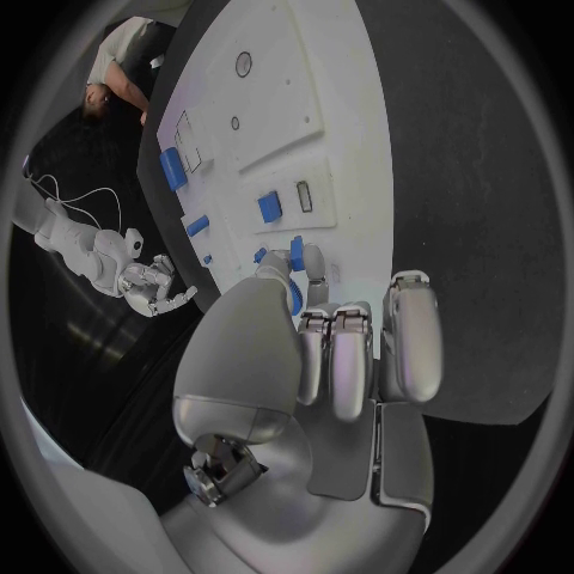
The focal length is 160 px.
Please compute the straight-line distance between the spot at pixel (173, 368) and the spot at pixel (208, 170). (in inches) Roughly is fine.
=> 43 in
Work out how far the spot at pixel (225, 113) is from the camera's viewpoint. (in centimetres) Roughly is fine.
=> 13 cm
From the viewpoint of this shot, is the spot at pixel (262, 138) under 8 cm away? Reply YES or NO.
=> NO
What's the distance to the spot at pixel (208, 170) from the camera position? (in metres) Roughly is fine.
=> 0.20 m
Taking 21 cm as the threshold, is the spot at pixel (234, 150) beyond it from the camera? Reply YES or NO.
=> NO
